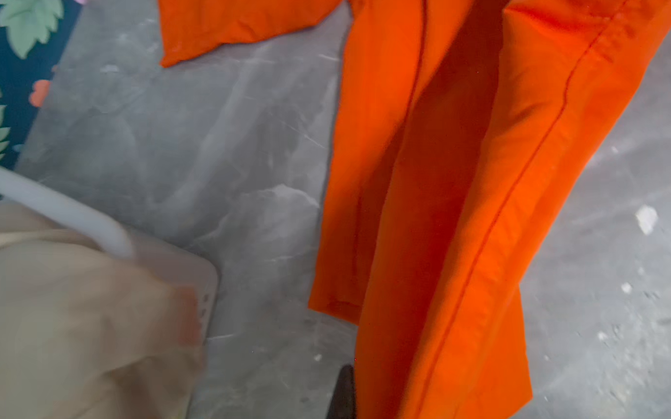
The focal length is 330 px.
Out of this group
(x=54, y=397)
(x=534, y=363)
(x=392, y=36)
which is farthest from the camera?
(x=392, y=36)

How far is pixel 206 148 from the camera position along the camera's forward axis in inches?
11.25

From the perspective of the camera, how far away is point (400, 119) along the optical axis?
203mm

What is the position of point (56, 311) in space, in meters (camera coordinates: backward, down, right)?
(-0.150, 0.040, -0.116)

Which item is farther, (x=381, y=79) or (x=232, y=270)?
(x=232, y=270)

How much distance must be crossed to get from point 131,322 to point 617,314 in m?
0.23

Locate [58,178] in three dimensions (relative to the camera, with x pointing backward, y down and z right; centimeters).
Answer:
(-36.4, -3.1, -28.4)

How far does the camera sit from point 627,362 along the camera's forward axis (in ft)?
0.54

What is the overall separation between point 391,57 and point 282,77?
0.09m

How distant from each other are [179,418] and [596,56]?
13.91 inches

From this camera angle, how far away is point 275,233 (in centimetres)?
25.5

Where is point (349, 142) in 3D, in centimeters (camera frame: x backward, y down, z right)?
(-22.0, -4.3, 1.0)

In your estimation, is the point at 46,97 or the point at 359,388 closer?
the point at 359,388

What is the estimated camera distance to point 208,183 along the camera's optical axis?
0.28 metres

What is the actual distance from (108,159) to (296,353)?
0.838 feet

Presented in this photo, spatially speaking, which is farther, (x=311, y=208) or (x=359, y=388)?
(x=311, y=208)

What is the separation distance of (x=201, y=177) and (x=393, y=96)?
175 mm

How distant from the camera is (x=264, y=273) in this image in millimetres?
257

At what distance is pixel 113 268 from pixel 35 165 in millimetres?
328

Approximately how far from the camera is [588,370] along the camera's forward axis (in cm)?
17.0

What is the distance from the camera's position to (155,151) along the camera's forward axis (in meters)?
0.31

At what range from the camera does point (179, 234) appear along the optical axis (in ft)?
0.96

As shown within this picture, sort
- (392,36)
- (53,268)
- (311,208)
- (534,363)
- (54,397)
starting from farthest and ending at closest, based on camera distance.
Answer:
(311,208), (392,36), (534,363), (53,268), (54,397)
